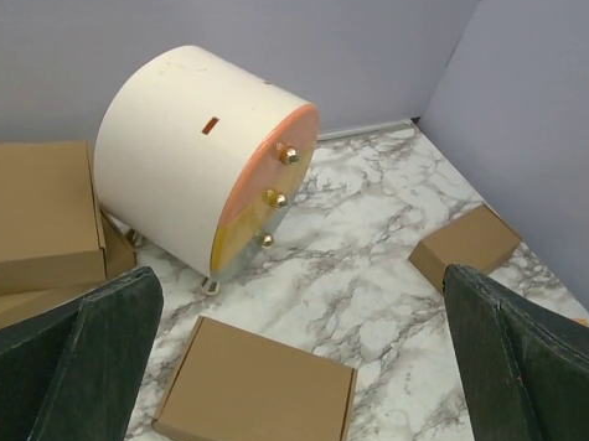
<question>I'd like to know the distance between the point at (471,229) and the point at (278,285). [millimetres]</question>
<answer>337 mm</answer>
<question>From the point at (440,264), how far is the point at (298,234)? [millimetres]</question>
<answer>222 mm</answer>
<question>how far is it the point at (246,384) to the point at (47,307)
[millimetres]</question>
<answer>248 mm</answer>
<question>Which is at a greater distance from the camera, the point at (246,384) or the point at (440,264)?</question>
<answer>the point at (440,264)</answer>
